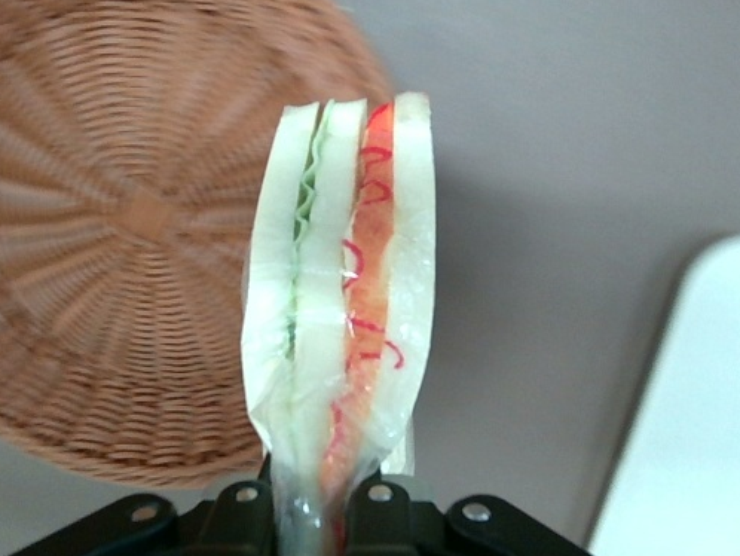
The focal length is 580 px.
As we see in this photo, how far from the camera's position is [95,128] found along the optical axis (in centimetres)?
30.8

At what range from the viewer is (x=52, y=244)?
1.078 ft

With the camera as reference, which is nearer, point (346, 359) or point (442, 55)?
point (346, 359)

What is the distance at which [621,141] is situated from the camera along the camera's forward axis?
0.981 ft

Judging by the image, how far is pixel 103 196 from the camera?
0.320 metres

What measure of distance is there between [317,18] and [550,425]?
0.869 ft

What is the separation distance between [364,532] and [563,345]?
26.0 cm

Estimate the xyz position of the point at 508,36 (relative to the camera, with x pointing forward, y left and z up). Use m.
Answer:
(0.287, -0.070, 0.122)

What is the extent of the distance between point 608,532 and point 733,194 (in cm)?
22.2

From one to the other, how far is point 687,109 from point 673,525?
25.7 cm

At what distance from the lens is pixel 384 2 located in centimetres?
28.6

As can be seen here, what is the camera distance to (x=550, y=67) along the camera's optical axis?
0.953ft

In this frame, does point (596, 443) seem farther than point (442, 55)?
Yes

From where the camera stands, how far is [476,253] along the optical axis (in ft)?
1.061

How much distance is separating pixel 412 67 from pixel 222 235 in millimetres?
136

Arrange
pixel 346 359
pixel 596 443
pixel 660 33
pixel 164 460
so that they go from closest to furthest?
pixel 346 359 → pixel 660 33 → pixel 164 460 → pixel 596 443

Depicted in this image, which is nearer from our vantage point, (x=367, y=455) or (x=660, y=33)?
(x=367, y=455)

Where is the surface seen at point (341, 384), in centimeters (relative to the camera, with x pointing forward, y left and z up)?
(12.9, 0.6, -2.3)

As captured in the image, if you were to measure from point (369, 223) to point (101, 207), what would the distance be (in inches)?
9.28

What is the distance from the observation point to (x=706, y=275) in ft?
1.034

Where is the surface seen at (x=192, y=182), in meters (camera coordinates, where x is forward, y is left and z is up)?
(0.312, 0.096, 0.052)

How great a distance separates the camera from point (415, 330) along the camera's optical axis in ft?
0.442

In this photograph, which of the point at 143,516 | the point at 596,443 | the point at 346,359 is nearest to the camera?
the point at 143,516
